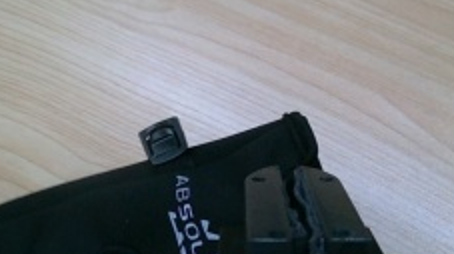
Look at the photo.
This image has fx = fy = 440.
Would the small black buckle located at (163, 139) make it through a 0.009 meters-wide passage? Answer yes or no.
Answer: No
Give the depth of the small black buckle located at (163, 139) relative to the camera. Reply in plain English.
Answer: In camera coordinates, the small black buckle located at (163, 139) has a depth of 0.209 meters.
